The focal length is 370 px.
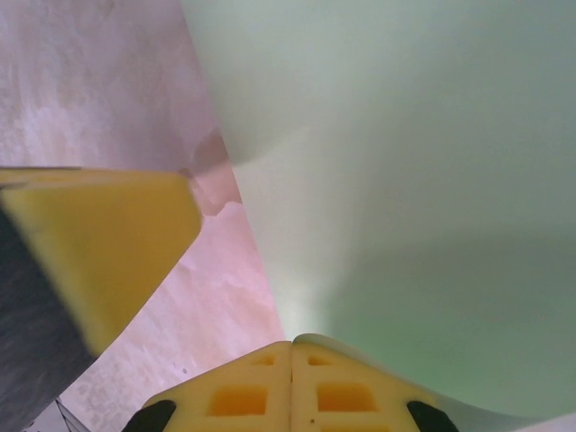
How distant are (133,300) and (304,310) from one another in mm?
61

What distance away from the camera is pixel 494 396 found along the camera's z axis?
0.086 m

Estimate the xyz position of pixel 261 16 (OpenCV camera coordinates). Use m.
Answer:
(-0.007, -0.052, 0.097)

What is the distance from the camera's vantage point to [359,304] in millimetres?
104

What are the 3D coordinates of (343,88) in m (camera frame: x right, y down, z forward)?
(0.013, -0.030, 0.088)

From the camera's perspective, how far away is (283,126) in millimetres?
103

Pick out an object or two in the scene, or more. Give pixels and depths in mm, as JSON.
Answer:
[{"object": "paper", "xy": [413, 179], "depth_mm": 84}]

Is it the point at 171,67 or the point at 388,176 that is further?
the point at 171,67

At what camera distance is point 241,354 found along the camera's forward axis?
0.510 ft

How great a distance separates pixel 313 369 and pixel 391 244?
0.120 ft

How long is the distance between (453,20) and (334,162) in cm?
4.0

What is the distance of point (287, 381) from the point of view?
0.070 meters

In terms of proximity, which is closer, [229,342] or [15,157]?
[229,342]

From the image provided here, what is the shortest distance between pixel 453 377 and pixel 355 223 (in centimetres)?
4.4

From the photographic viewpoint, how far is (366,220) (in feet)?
0.312

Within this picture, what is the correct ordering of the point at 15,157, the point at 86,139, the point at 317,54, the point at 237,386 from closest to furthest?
the point at 237,386 → the point at 317,54 → the point at 86,139 → the point at 15,157

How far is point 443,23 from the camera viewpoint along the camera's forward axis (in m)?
0.070

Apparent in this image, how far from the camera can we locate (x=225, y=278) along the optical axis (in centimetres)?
14.6
